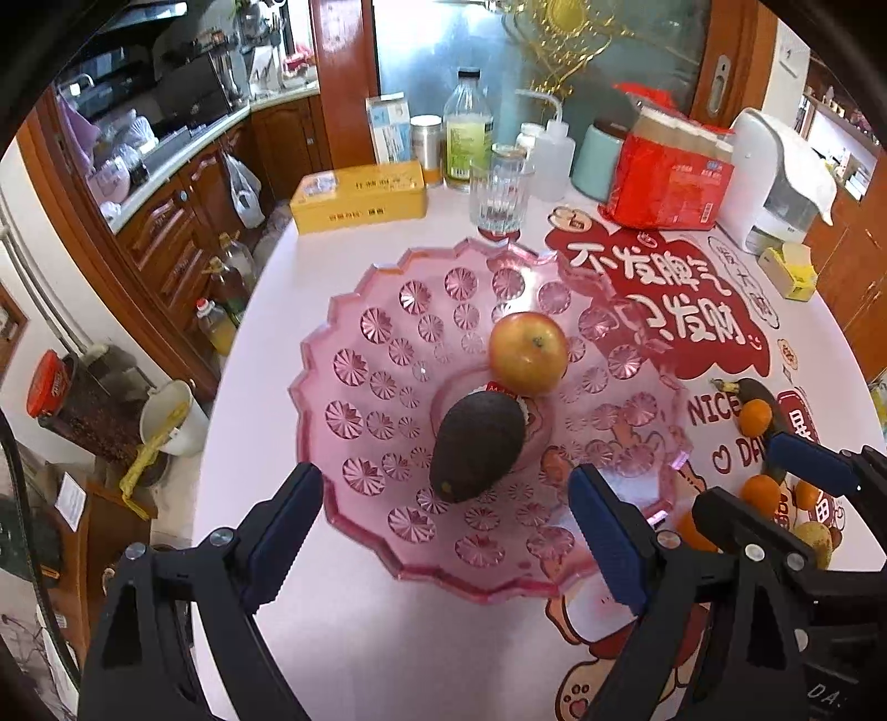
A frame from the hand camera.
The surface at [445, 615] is 0.0 cm above the tabletop.
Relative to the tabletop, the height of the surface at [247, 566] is 17.4 cm.
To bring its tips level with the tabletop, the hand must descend 12.0 cm.
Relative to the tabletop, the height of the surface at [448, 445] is 5.4 cm.
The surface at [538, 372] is 4.5 cm above the tabletop.
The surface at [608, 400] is 2.8 cm above the tabletop.
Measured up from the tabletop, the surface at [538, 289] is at 4.5 cm.
